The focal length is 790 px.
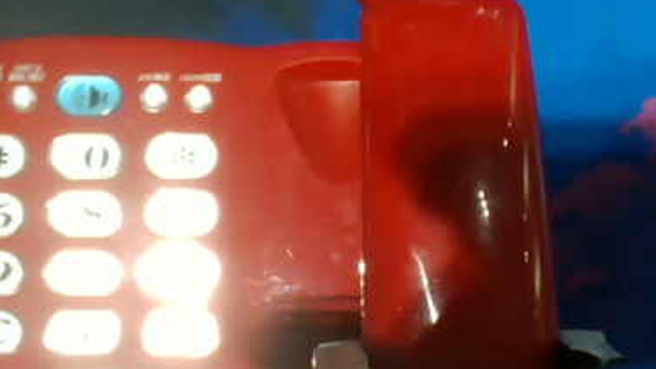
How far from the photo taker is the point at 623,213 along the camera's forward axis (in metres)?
0.292

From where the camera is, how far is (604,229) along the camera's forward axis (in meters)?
0.293

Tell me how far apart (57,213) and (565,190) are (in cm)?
17.7

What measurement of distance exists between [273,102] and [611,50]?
0.123 metres

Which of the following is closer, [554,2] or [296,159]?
[296,159]

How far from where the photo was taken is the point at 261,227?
0.256 m

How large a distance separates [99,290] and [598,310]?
178 mm

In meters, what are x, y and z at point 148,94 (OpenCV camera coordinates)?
(-0.058, -0.030, 0.258)

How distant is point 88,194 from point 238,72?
0.062m

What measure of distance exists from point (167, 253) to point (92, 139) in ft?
0.145

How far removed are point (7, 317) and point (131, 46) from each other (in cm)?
9.5

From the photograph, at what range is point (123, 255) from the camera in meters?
0.251

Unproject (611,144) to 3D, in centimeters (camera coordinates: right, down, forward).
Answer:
(10.2, -1.4, 29.0)

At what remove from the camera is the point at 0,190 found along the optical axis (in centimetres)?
25.4

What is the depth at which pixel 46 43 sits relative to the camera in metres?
0.262

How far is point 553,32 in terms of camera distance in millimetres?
285

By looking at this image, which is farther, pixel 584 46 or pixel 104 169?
pixel 584 46

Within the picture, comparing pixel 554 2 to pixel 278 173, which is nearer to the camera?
pixel 278 173

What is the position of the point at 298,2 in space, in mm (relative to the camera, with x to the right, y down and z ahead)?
(-11, -65, 283)

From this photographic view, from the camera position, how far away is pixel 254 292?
25.3 centimetres

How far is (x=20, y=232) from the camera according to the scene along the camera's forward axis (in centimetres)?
25.2
